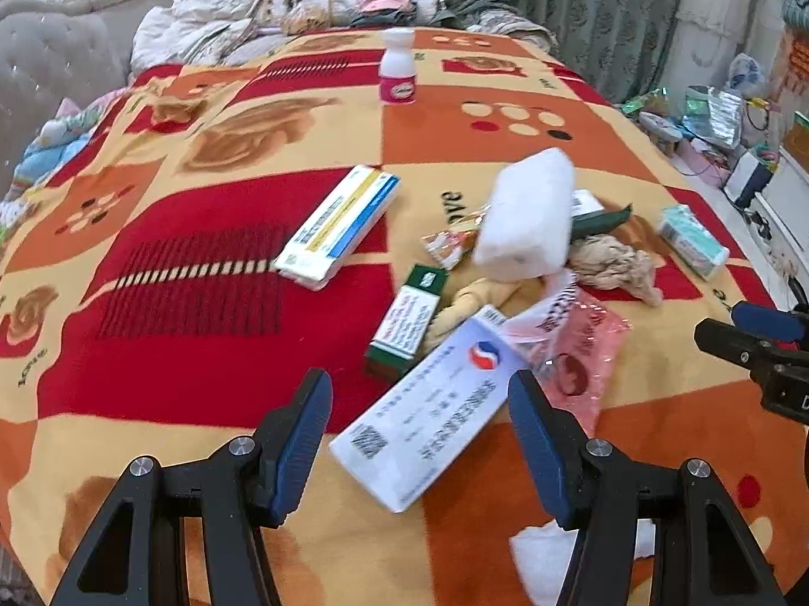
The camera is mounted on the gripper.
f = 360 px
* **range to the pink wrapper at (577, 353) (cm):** 18.9
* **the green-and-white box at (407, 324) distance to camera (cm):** 20.0
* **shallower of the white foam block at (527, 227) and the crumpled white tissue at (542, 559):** crumpled white tissue
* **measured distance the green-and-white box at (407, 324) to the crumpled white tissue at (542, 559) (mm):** 140
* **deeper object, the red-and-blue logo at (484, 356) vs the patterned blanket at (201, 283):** patterned blanket
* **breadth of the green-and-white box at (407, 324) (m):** 0.025
